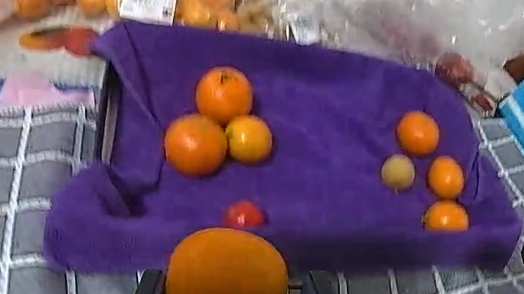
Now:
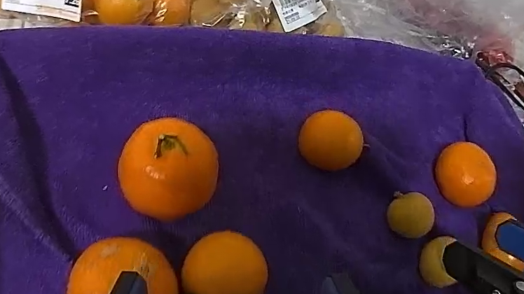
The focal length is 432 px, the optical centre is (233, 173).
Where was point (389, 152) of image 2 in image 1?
[364, 114]
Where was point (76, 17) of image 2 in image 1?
[169, 22]
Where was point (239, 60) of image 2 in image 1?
[267, 53]
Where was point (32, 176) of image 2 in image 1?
[145, 92]
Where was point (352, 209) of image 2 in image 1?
[335, 140]
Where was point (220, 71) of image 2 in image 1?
[256, 58]
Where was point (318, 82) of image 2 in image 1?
[317, 72]
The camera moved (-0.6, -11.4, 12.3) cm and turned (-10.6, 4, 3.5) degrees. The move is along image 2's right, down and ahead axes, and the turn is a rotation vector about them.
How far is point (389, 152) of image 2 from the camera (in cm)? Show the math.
Same point in image 1: (364, 114)
Lens distortion: too large to triangulate
Depth by eye ≈ 24.5 cm
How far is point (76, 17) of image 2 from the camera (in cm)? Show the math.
Same point in image 1: (169, 22)
Lens distortion: too large to triangulate
Depth by eye ≈ 22.3 cm
